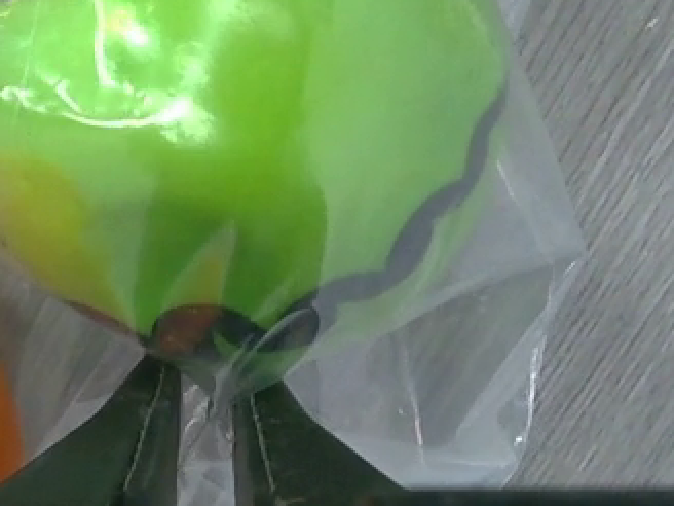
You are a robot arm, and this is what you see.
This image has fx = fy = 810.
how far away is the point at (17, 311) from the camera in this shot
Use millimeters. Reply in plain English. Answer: The point at (17, 311) is at a depth of 167 millimetres.
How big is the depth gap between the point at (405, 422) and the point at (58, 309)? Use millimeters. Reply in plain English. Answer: From the viewpoint, the point at (405, 422) is farther than the point at (58, 309) by approximately 26 millimetres.
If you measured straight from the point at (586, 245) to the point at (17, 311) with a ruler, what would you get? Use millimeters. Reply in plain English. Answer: A string stretched from the point at (586, 245) to the point at (17, 311) would measure 131 millimetres.
